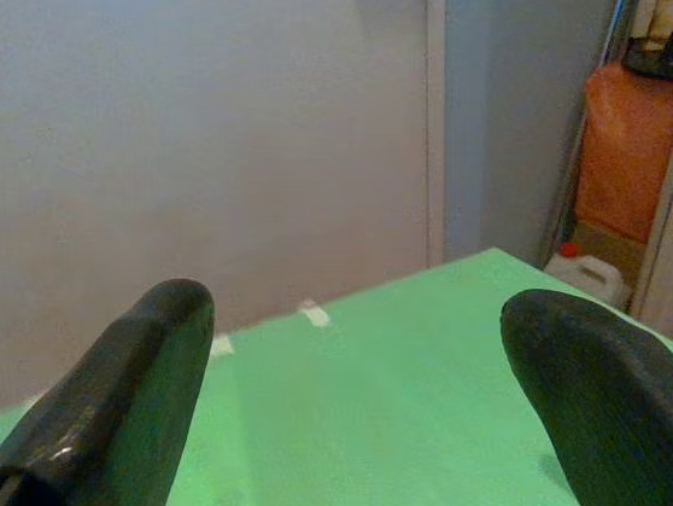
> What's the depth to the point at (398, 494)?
285mm
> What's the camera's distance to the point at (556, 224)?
1115mm
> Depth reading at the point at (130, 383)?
64mm
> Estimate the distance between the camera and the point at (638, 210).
915mm
